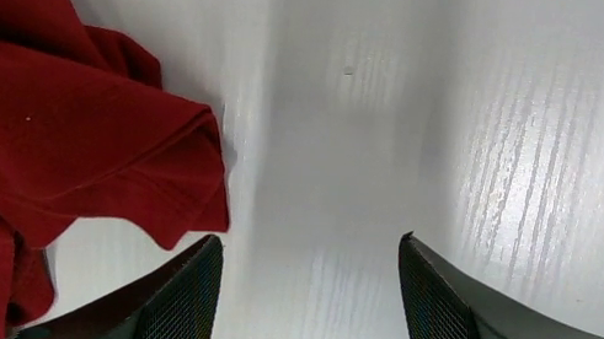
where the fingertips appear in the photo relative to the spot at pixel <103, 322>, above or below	above
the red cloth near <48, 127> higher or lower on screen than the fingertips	higher
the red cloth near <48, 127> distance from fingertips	0.08 m
